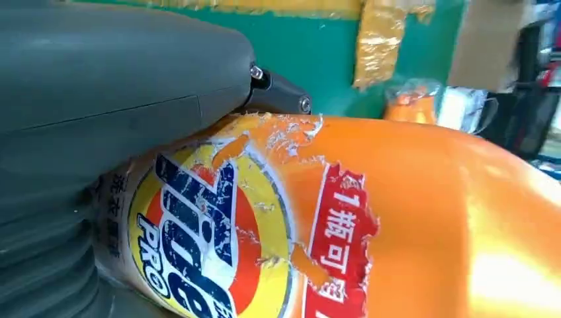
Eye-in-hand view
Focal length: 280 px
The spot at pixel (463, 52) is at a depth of 73.3 cm.
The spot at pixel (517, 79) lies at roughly 71.5 cm from the camera.
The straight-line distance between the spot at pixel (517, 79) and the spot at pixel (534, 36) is 10.3 cm.
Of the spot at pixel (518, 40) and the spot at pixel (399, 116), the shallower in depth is the spot at pixel (399, 116).
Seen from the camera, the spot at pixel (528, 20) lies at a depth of 66.2 cm.
